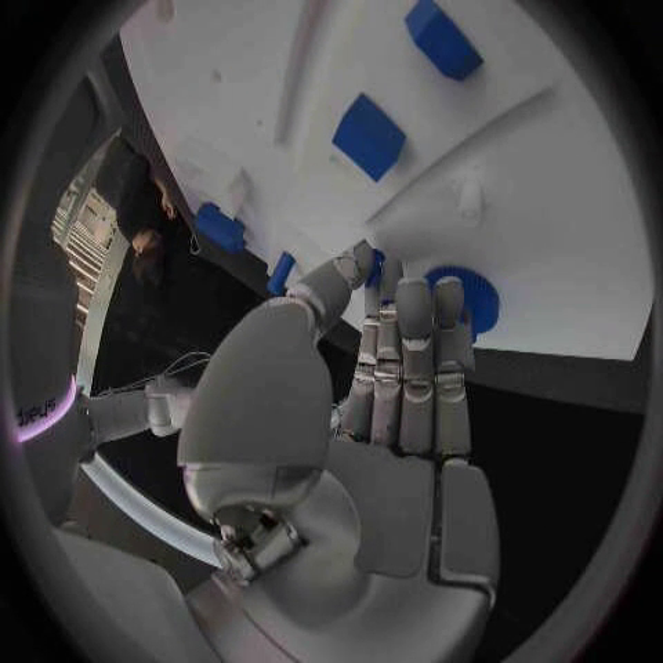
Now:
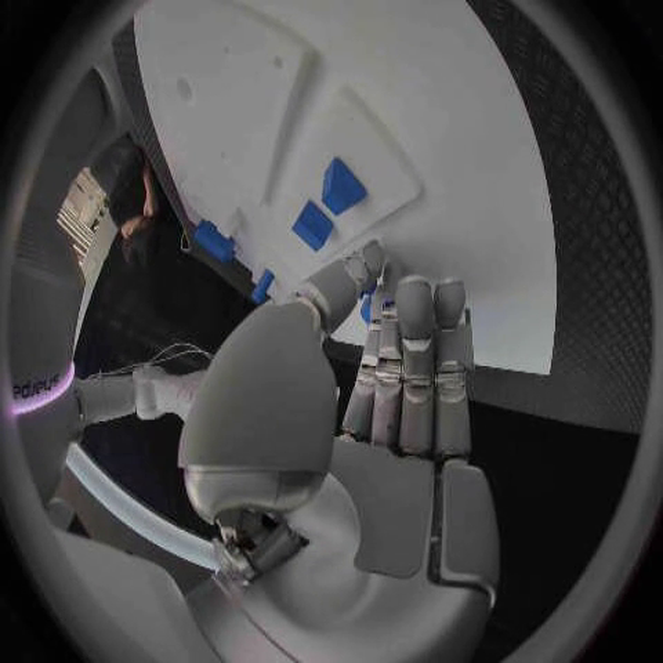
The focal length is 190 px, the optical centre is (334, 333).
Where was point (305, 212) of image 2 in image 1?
[355, 113]
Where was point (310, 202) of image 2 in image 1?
[359, 102]
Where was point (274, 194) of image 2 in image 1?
[292, 126]
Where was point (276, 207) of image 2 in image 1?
[296, 149]
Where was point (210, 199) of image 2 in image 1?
[207, 168]
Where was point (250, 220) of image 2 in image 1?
[260, 185]
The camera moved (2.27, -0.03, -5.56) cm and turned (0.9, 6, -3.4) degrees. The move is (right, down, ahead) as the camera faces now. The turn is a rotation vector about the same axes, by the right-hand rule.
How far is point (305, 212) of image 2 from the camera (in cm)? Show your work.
In image 1: (355, 113)
Lens distortion: too large to triangulate
Depth: about 10.5 cm
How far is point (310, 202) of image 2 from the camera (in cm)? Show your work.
In image 1: (359, 102)
Lens distortion: too large to triangulate
Depth: about 10.6 cm
